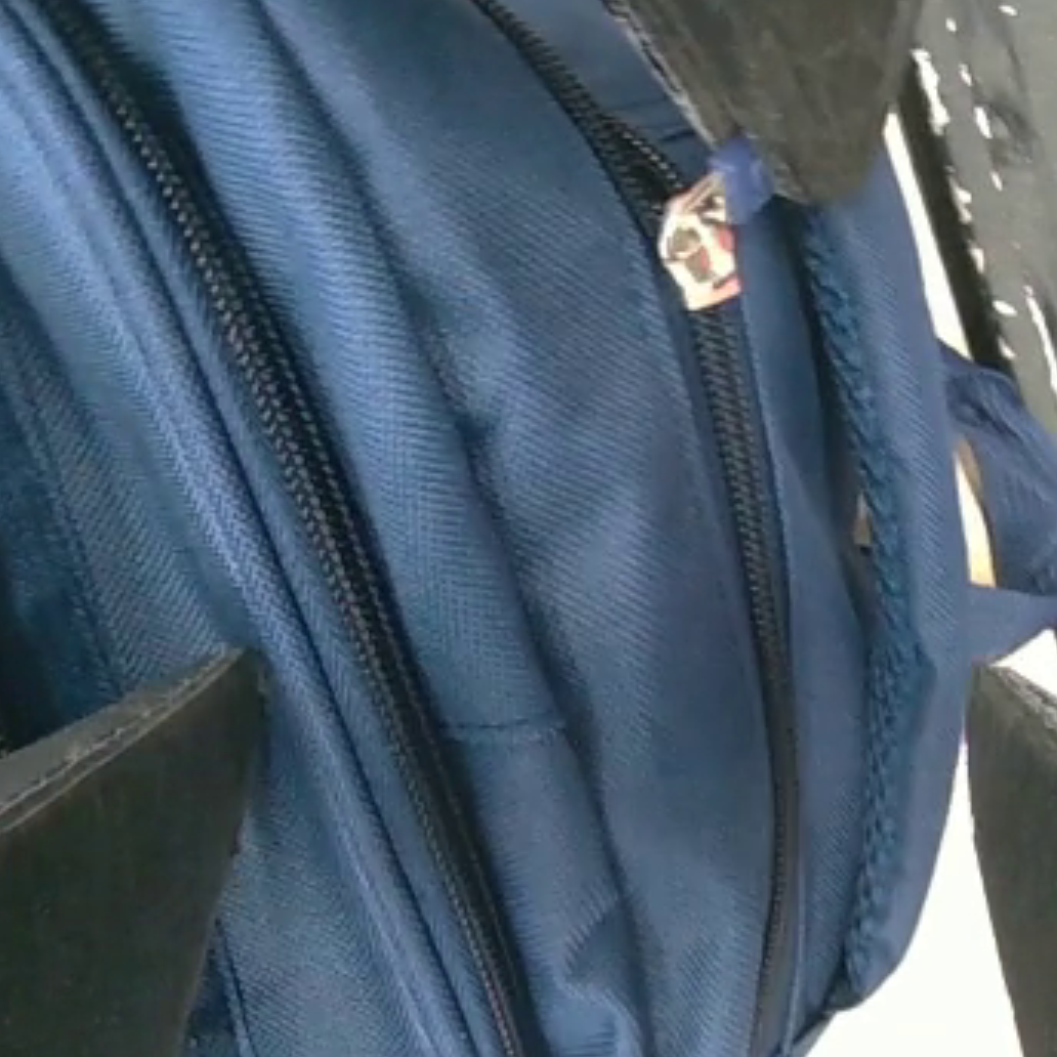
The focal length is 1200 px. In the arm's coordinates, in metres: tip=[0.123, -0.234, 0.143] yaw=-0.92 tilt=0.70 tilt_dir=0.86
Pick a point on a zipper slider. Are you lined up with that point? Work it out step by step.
Zipper slider: at (695, 235)
Where the gripper would land if lowered vertically: (605, 690)
Gap right in the image ≈ 0.010 m
Gap up in the image ≈ 0.056 m
Image right, in the arm's axes = (cos(yaw), sin(yaw)) = (cos(-0.92), sin(-0.92)) = (0.606, -0.796)
Image up, in the arm's axes = (-sin(yaw), cos(yaw)) = (0.796, 0.606)
Move = gap right · image right + gap up · image up = 0.010 · (0.606, -0.796) + 0.056 · (0.796, 0.606) = (0.051, 0.026) m
New position = tip + move = (0.123, -0.234) + (0.051, 0.026) = (0.174, -0.208) m
Length of the move = √(0.051² + 0.026²) = 0.057 m
Lined up (within 0.02 m)? 0.057 ≥ 0.02, so no
